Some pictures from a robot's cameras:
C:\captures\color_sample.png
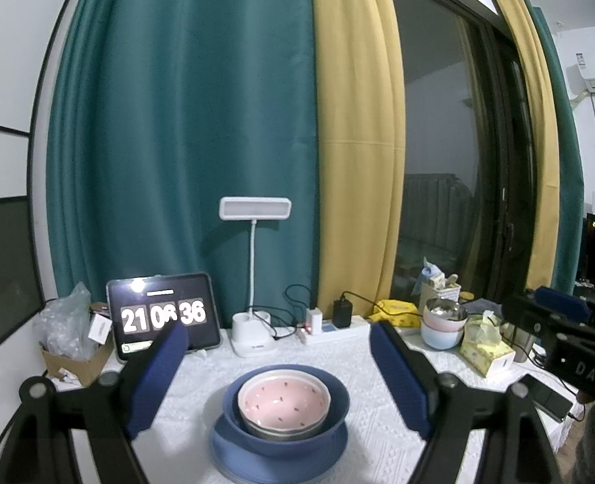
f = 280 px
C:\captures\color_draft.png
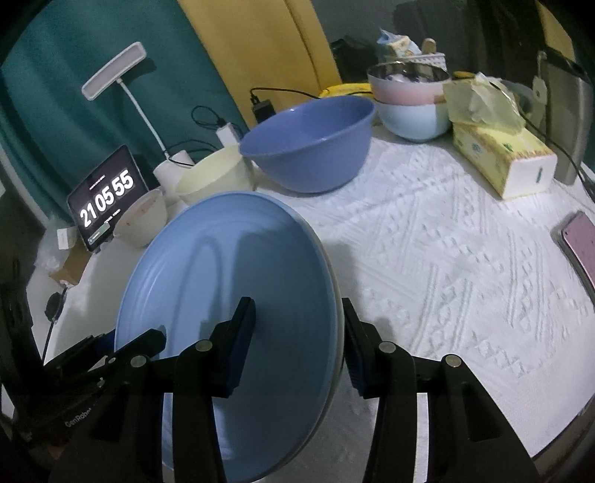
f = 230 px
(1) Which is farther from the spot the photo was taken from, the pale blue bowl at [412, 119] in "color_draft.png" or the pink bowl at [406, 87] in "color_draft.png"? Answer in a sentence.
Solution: Between the pale blue bowl at [412, 119] in "color_draft.png" and the pink bowl at [406, 87] in "color_draft.png", the greater distance from the camera belongs to the pale blue bowl.
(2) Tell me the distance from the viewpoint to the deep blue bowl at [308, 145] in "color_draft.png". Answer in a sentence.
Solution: The deep blue bowl at [308, 145] in "color_draft.png" lies at roughly 18.1 cm from the camera.
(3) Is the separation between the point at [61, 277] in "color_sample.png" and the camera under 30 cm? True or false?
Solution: False.
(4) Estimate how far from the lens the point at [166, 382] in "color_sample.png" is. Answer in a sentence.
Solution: The distance from the camera to the point at [166, 382] in "color_sample.png" comes out to 8.0 cm.
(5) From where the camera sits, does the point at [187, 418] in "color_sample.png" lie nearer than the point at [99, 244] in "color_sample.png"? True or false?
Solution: True.
